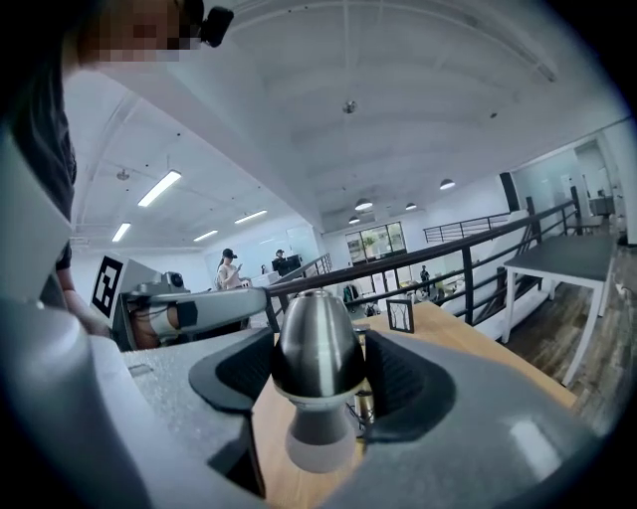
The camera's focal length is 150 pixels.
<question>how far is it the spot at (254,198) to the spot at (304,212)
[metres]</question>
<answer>2.53</answer>
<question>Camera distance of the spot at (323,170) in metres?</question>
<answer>4.18</answer>
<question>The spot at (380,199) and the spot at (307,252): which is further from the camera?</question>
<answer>spot at (380,199)</answer>
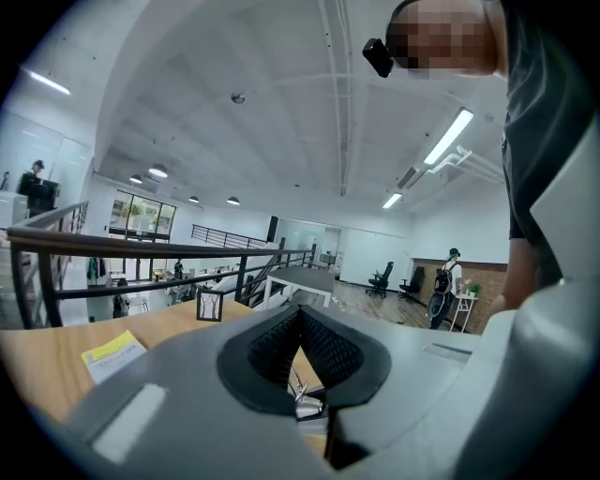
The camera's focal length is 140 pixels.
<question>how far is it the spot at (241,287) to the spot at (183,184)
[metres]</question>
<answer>6.96</answer>
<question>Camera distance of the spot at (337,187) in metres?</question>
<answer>5.08</answer>
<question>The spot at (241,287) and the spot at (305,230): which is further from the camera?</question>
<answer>spot at (305,230)</answer>
